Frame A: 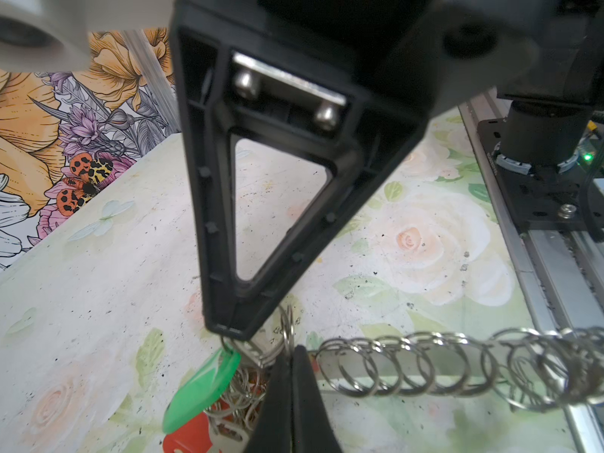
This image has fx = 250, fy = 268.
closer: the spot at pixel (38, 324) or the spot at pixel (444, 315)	the spot at pixel (444, 315)
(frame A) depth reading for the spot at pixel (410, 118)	0.060 metres
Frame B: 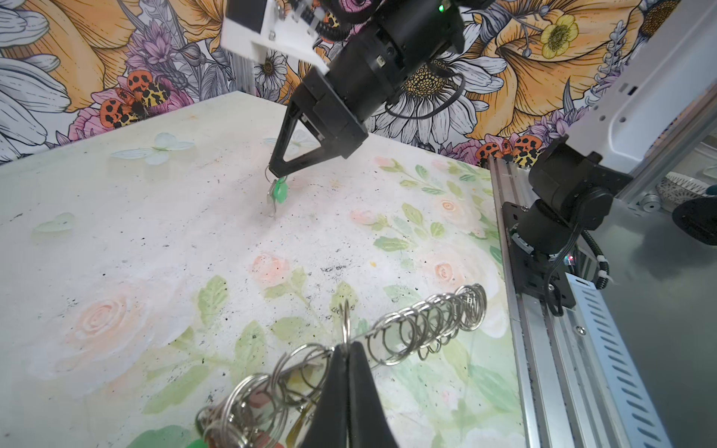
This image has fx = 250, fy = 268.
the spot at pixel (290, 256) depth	0.317 metres
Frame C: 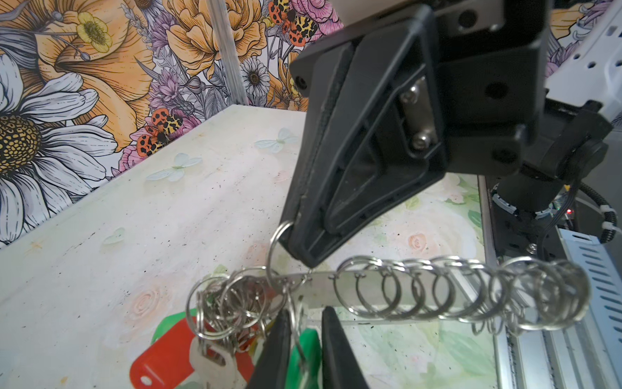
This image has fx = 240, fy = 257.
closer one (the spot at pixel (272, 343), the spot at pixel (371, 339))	the spot at pixel (272, 343)
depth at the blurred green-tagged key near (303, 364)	0.084 metres
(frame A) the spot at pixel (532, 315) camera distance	0.199 metres
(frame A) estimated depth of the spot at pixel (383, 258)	0.260 metres
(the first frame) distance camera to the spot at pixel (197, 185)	0.067 metres
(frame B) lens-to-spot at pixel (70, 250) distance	0.278 metres
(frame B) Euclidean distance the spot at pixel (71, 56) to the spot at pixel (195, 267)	0.439 metres
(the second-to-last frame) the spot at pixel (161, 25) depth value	0.528 metres
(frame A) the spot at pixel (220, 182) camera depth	0.068 metres
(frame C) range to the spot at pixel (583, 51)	0.253 metres
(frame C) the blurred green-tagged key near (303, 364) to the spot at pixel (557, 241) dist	0.387 metres
